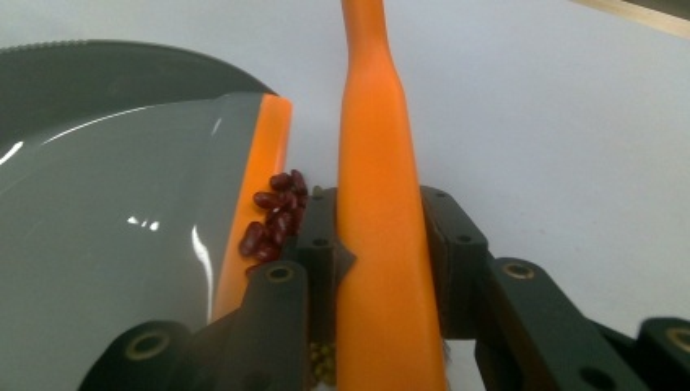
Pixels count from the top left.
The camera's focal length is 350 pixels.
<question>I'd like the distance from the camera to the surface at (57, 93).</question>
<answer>17.5 cm</answer>
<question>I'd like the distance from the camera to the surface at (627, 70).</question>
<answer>24.7 cm</answer>
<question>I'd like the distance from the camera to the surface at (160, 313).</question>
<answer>13.1 cm</answer>
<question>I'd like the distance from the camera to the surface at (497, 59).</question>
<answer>24.8 cm</answer>
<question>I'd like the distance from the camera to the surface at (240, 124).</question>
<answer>19.3 cm</answer>
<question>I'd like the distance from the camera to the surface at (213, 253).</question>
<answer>14.1 cm</answer>
